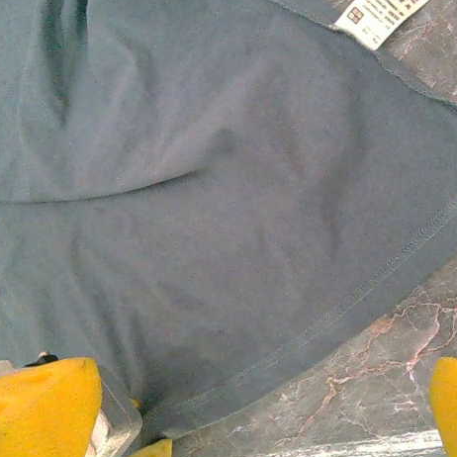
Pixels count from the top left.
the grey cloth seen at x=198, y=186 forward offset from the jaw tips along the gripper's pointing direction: 19.3 centimeters
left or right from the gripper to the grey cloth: left
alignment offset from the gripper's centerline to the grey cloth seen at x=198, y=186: 4.7 centimeters to the left and 2.0 centimeters down
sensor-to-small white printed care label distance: 22.7 centimeters
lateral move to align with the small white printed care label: 6.4 centimeters to the right
